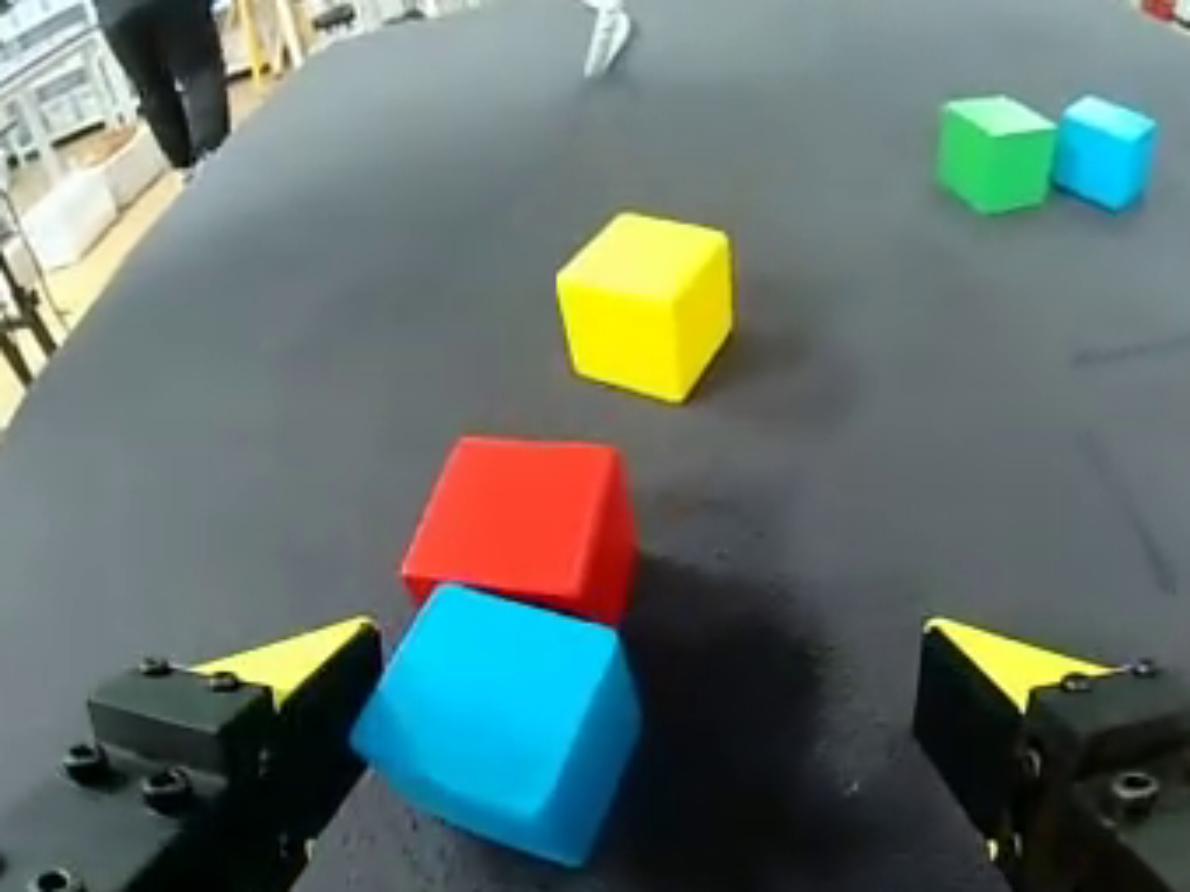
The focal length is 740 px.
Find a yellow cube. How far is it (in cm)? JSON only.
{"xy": [642, 292], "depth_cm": 15.6}
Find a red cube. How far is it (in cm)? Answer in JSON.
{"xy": [526, 519], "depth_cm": 11.2}
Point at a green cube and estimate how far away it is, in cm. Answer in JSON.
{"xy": [992, 162], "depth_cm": 21.8}
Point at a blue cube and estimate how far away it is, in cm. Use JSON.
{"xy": [1100, 162], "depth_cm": 22.3}
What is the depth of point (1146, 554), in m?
0.127
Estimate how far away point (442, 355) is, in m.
0.194
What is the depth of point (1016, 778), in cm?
6.7
